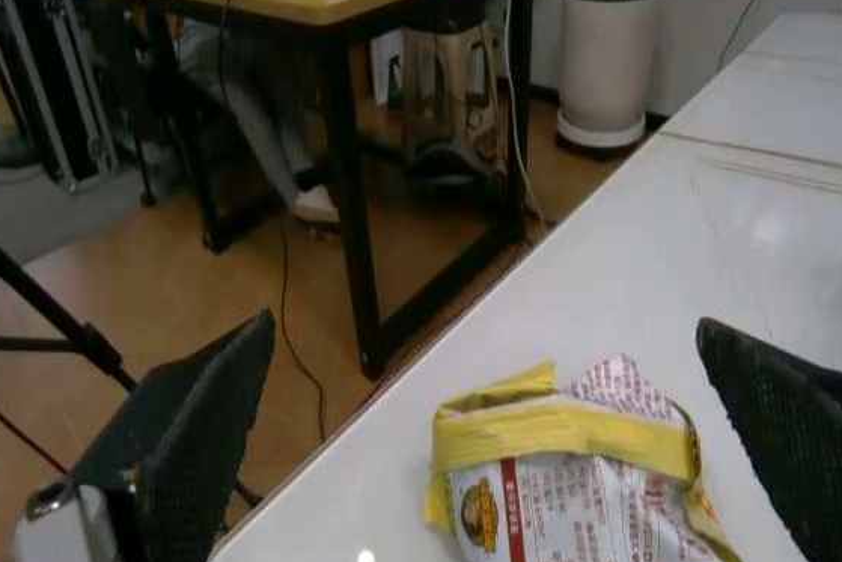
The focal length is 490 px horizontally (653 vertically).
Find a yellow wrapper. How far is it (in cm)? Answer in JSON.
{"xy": [568, 496], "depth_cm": 15.6}
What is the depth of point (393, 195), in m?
2.071
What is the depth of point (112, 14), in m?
1.586
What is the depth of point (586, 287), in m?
0.266
